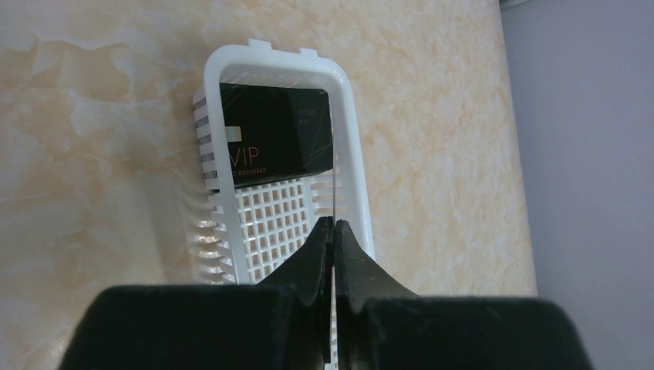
How far do you reckon the thin card @ [334, 163] is from the point at [194, 199]?
9.5 centimetres
I want to know how far the white basket @ [271, 68] is from the camera.
18.8 centimetres
Judging from the image, how far is the white basket @ [271, 68] from the point at [144, 230]?
11.1 centimetres
What's the depth of the point at [274, 70] in this frame?
19.1 centimetres
Distance of the point at [154, 75] relative to the point at [274, 70]?
6.4 centimetres
So how far away from us is the point at [154, 75] in this picture?
17.8 centimetres
